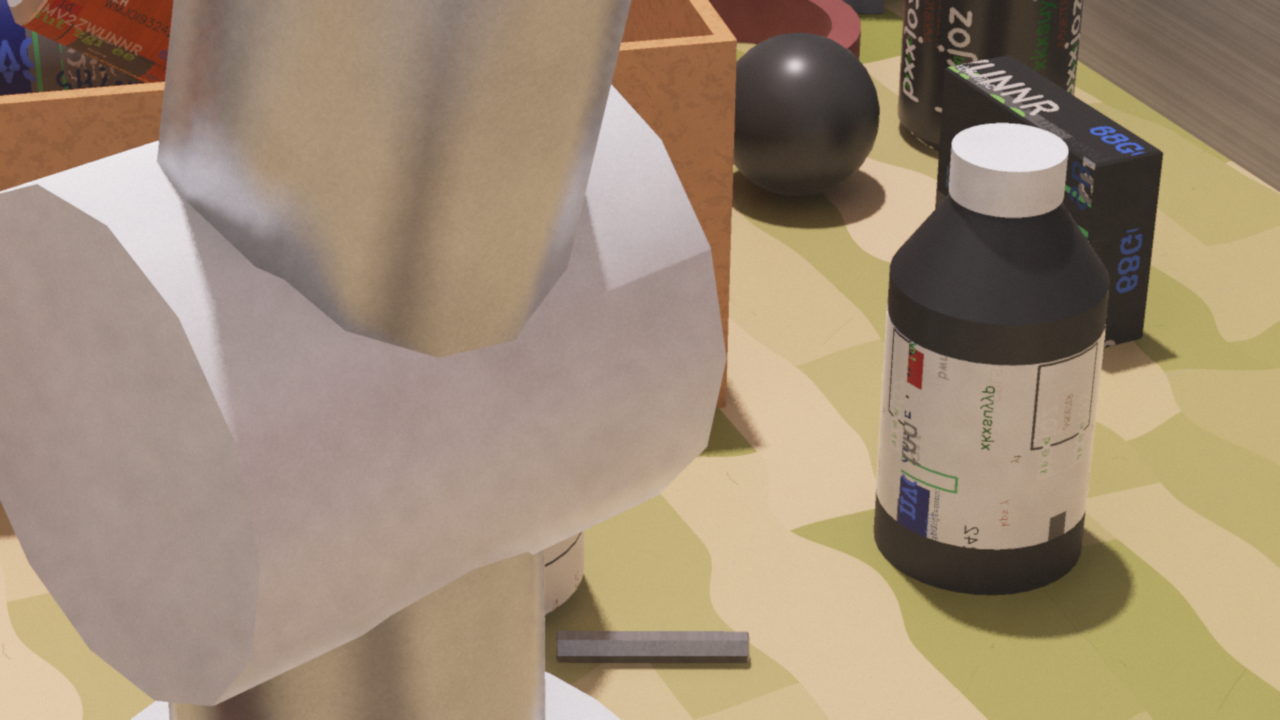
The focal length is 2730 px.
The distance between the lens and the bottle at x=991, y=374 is 70.9 centimetres.
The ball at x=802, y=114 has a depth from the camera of 92.4 centimetres.
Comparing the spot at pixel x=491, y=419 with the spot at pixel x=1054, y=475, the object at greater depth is the spot at pixel x=1054, y=475.
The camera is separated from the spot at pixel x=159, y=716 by 63.3 centimetres.
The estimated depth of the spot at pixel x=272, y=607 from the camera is 49.0 centimetres.
